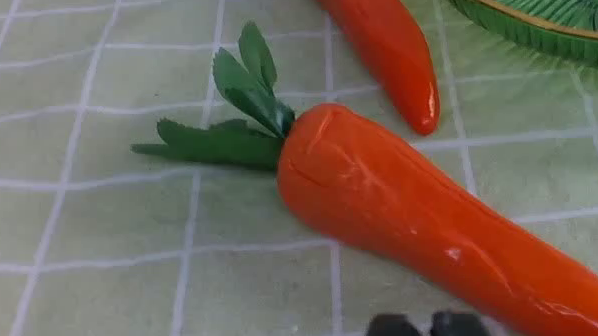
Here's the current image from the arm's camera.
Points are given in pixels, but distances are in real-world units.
Now find how far point (442,231) is from point (339,128). Round it.
It comes to 5cm.
Is it point (82,27) or point (339,128) that's closer to the camera?
point (339,128)
What is the true 3D distance from point (60,158) to point (82,27)? Round it.
Around 9cm, point to point.
please estimate depth for point (536,262)
Round it.
25cm.
how far is it point (536,262) to point (442,10)
Round it.
Roughly 17cm in a straight line.
Is point (60,158) less than 40cm from the camera? Yes or no?
Yes.
What's the camera depth reading for point (442,10)? Round it.
38cm, roughly.
